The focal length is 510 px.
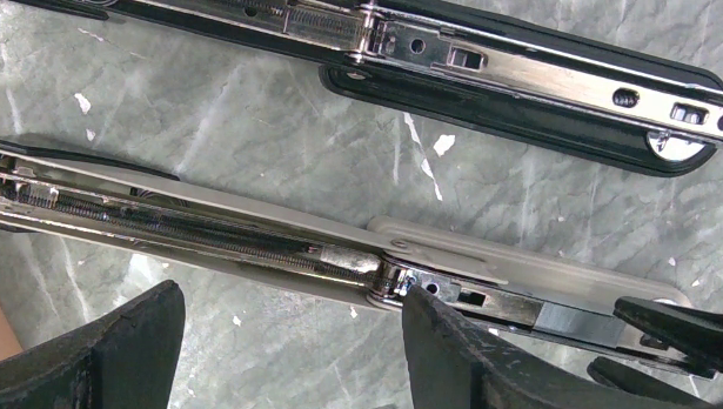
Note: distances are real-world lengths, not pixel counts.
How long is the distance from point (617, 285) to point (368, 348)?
0.108 metres

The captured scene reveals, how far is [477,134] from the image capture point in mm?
197

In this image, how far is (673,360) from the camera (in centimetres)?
20.1

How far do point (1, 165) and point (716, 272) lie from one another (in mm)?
287

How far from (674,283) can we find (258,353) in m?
0.183

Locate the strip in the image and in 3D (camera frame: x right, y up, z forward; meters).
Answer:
(575,324), at (0.079, -0.045, 0.194)

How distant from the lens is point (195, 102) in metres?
0.173

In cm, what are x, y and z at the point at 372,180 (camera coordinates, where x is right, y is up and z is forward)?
(0.3, 0.9, 19.3)

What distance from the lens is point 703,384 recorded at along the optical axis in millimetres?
252

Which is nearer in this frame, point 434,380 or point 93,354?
point 93,354

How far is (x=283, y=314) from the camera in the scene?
200 mm

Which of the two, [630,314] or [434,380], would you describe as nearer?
[434,380]

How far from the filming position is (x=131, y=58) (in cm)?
16.5

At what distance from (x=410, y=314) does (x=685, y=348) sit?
3.36 inches

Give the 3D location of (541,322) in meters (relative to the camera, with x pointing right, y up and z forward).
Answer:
(0.066, -0.044, 0.192)

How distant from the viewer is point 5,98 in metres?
0.160

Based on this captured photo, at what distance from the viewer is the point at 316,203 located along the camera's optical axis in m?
0.191

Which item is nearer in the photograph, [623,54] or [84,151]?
[84,151]
